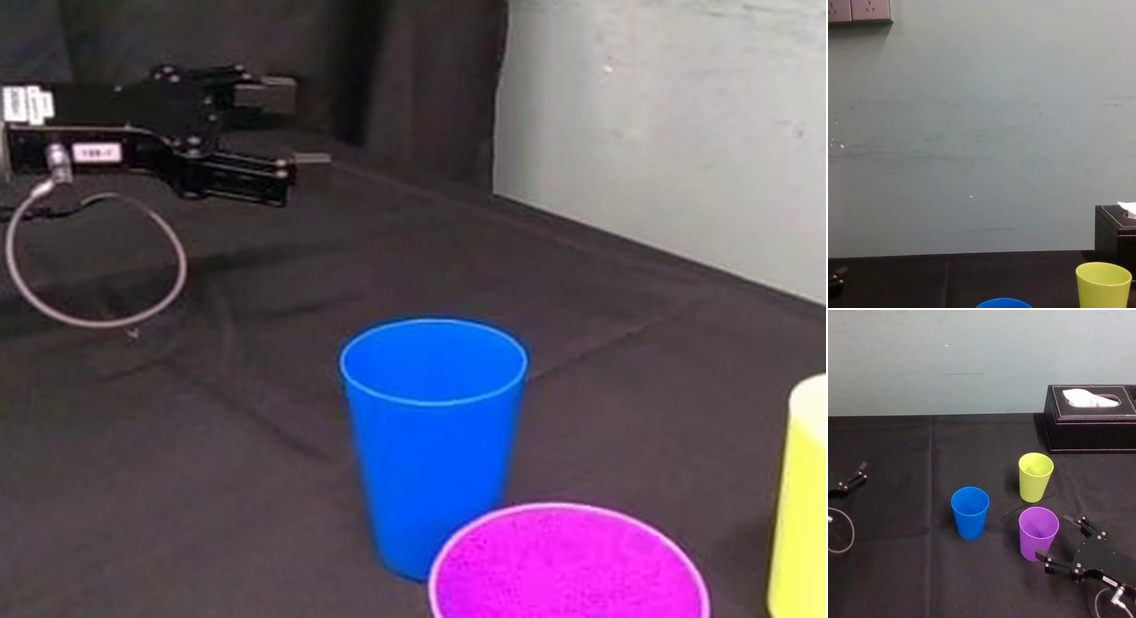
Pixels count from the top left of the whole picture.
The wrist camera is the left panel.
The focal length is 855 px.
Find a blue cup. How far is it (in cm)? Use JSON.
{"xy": [433, 437], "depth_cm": 27.0}
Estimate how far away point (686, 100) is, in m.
0.88
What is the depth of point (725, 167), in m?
0.87
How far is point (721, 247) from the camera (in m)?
0.90
